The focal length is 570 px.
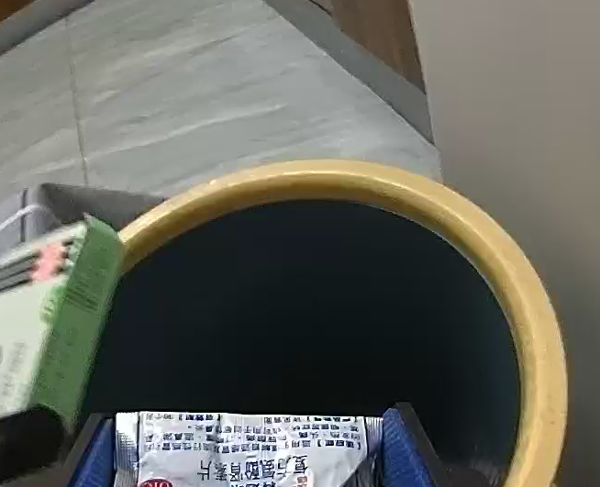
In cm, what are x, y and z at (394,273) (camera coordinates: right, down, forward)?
(5.3, 1.7, 31.3)

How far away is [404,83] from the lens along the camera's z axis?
2.139 ft

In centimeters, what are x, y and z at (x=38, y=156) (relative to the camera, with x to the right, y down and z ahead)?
(-48.9, -17.1, 97.9)

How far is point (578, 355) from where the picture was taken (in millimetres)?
273

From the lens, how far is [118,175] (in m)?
0.846

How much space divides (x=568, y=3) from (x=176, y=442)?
0.178 m

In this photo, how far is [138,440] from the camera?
0.111m

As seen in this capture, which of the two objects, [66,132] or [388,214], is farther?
[66,132]

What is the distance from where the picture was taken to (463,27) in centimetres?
23.7

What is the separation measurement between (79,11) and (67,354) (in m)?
1.652

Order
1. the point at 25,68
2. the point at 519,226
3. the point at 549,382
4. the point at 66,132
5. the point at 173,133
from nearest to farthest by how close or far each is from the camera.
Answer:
the point at 549,382 < the point at 519,226 < the point at 173,133 < the point at 66,132 < the point at 25,68

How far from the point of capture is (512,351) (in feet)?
0.721

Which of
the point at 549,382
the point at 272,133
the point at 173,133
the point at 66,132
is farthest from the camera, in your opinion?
the point at 66,132

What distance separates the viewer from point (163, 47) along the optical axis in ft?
3.696

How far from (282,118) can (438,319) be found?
0.561 m

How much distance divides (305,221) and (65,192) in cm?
25.5

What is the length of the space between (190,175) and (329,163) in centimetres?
52.3

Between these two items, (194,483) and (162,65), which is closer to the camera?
(194,483)

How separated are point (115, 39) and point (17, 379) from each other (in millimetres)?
1263

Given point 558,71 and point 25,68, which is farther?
point 25,68

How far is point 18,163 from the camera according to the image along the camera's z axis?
989 millimetres

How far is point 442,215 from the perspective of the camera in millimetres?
255

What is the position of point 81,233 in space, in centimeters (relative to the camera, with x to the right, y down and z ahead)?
(-7.5, -0.4, 18.3)
